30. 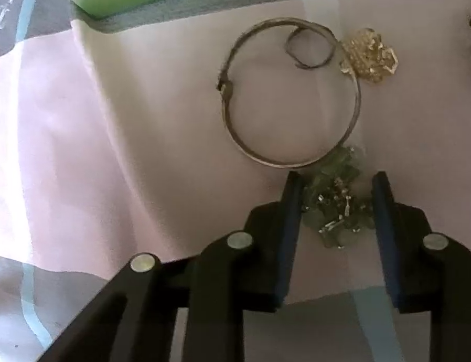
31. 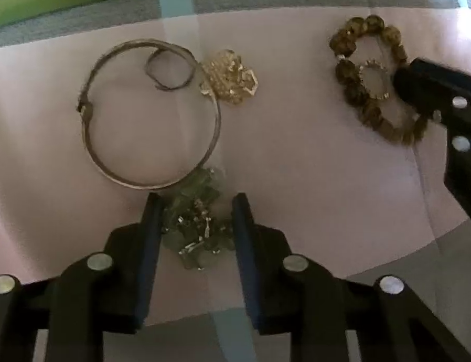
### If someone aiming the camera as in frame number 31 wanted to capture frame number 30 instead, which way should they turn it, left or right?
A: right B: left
B

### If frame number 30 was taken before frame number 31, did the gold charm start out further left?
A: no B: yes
A

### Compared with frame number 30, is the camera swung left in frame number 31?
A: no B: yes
A

